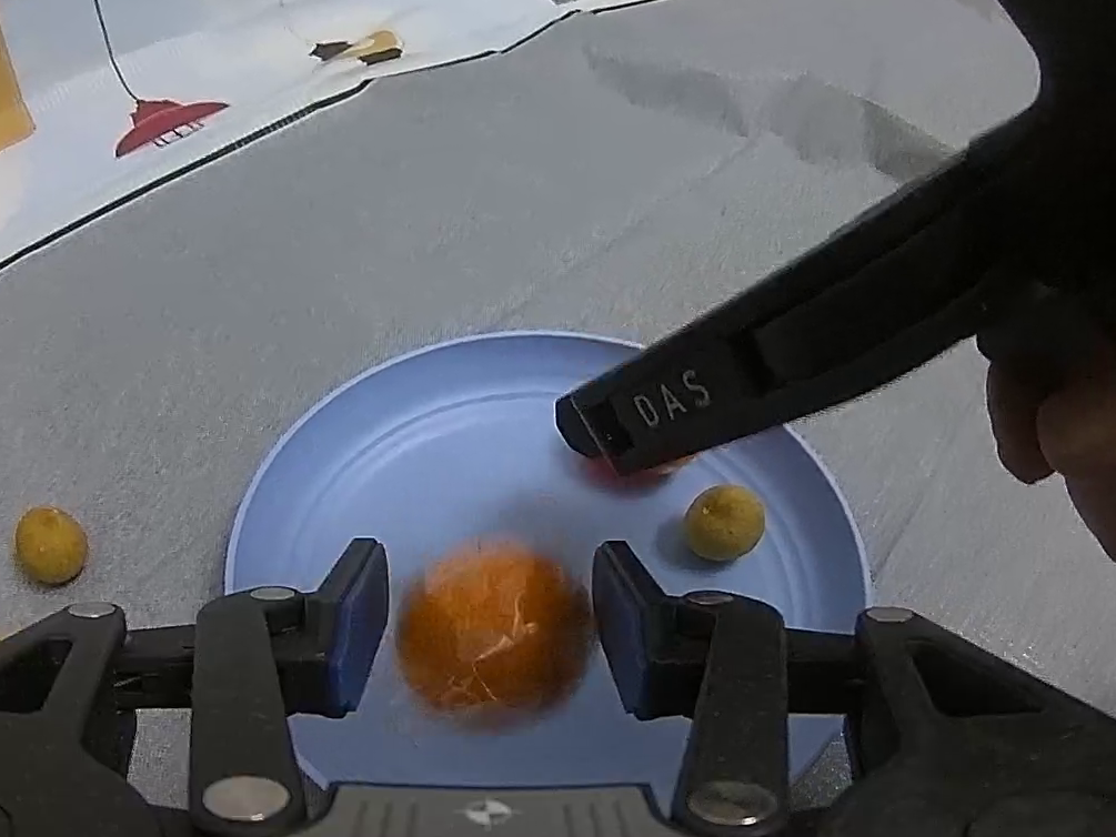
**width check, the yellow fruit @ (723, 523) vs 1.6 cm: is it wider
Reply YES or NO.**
YES

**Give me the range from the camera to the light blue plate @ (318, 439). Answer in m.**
The camera is 0.285 m from the light blue plate @ (318, 439).

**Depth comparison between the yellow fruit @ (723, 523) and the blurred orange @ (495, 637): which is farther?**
The yellow fruit is farther.

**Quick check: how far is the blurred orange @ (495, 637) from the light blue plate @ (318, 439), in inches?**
Close to 6.5 in.

